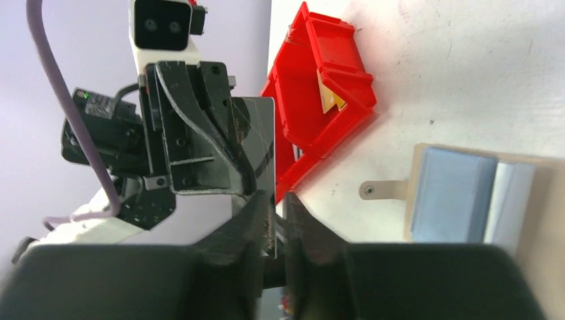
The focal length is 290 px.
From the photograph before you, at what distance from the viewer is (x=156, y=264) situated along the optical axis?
0.032 metres

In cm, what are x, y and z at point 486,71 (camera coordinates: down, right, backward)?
(-7.4, 17.2, -23.8)

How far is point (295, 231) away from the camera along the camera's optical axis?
8.8cm

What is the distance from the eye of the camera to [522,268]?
0.211 meters

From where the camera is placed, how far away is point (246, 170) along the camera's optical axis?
17.6 centimetres

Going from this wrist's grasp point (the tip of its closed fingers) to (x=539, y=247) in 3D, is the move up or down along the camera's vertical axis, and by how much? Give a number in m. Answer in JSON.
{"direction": "down", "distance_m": 0.044}

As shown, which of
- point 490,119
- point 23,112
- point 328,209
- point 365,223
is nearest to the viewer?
point 490,119

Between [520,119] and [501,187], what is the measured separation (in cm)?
5.3

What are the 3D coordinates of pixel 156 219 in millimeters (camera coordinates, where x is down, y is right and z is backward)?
(70, -146, -338)

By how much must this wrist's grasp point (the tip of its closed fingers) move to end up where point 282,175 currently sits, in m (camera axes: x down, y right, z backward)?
(0.010, 0.008, -0.370)

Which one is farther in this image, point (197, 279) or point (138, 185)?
point (138, 185)

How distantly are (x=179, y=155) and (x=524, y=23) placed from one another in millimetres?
276

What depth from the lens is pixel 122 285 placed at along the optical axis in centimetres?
3.0

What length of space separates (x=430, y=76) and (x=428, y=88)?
0.039 feet

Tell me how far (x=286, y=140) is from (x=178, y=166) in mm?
362

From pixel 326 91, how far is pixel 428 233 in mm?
259

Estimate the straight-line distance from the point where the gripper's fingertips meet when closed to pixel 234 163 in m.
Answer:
0.040

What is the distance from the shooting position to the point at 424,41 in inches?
11.73

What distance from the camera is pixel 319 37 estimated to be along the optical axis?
37.2 cm

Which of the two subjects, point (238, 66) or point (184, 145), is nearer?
point (184, 145)

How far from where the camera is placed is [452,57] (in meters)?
0.268

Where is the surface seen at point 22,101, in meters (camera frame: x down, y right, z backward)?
(-0.128, -0.564, -0.626)

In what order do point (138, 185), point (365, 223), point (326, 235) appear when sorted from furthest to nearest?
1. point (365, 223)
2. point (138, 185)
3. point (326, 235)

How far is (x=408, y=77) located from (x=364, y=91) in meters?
0.057

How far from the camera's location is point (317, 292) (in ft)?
0.172

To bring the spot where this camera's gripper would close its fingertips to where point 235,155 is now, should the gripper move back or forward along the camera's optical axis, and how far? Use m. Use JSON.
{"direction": "forward", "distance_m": 0.033}

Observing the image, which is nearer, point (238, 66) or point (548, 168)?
point (548, 168)
